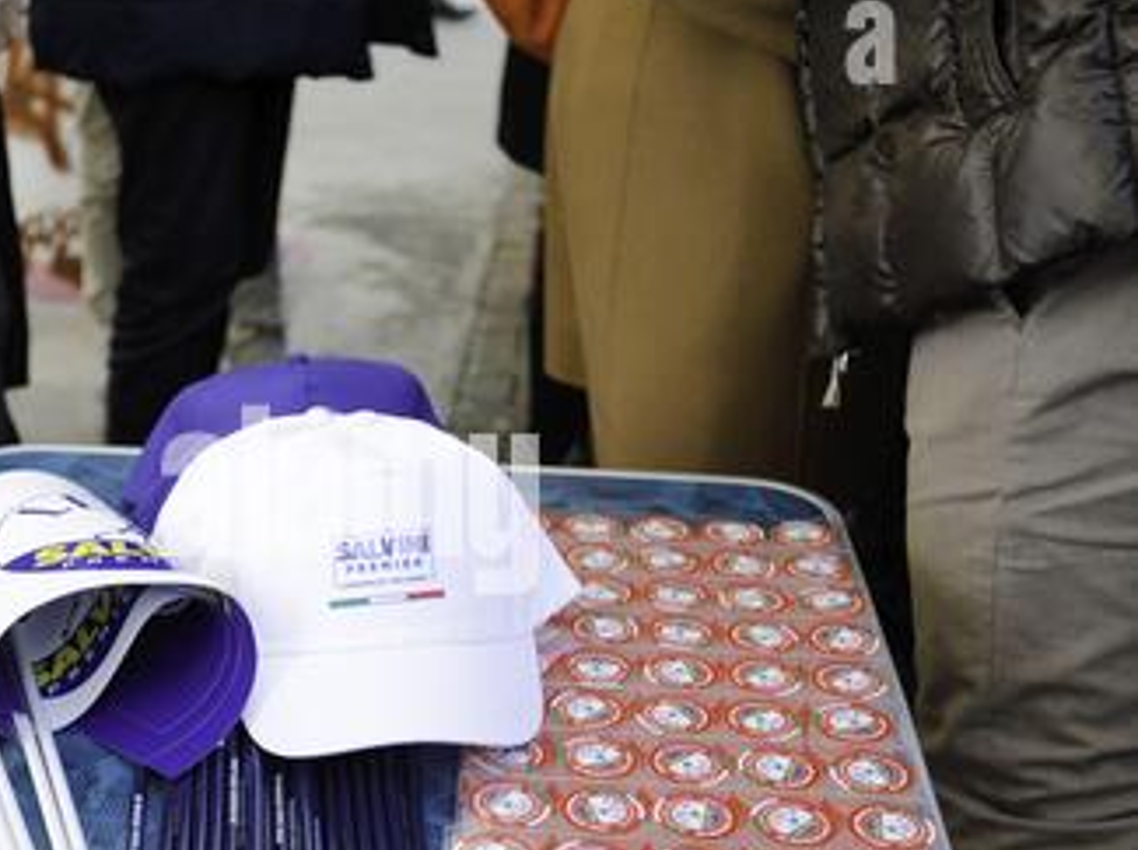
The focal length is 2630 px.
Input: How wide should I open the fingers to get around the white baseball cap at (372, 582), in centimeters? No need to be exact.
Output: 20
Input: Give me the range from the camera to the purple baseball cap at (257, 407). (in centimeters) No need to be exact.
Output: 163
